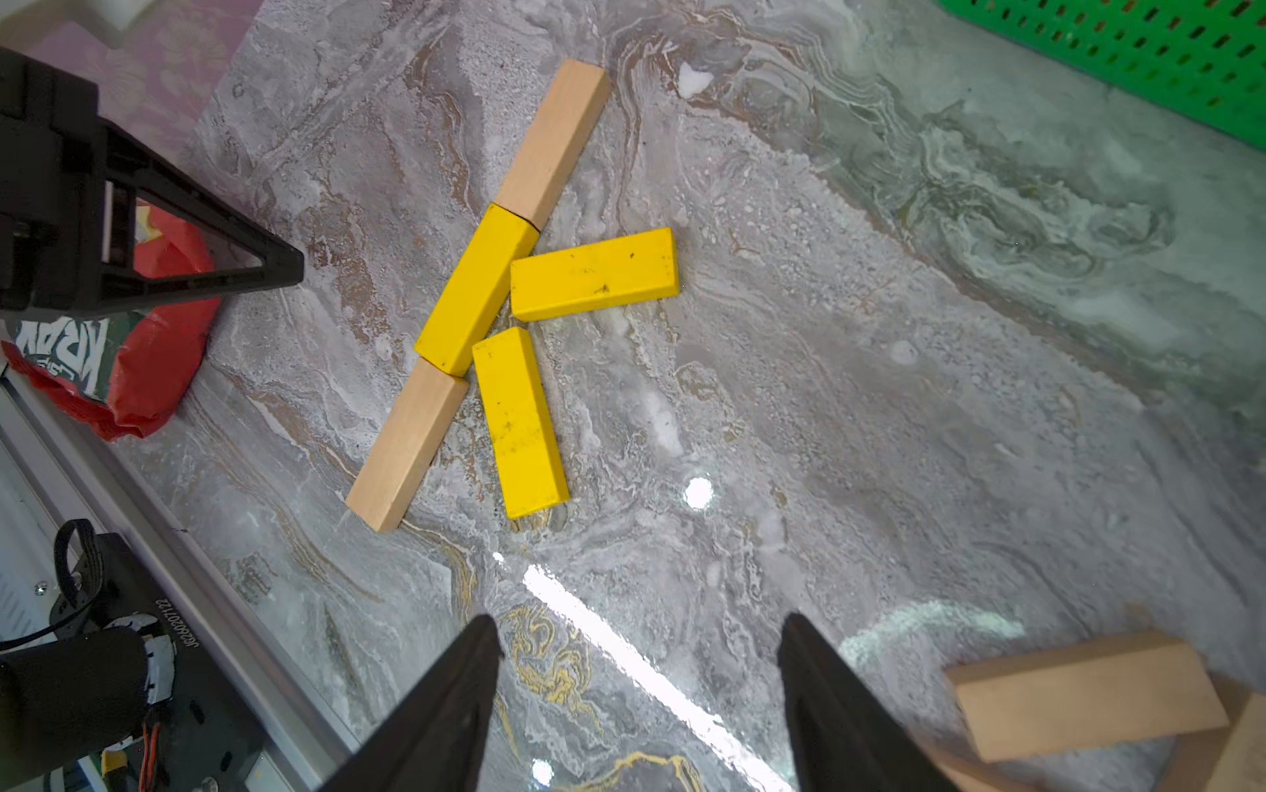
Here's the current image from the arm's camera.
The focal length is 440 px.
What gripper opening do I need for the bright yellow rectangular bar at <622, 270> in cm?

3.2 cm.

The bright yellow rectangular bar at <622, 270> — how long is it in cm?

9.0 cm.

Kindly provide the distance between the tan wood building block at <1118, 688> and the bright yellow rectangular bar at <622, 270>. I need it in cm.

24.2 cm.

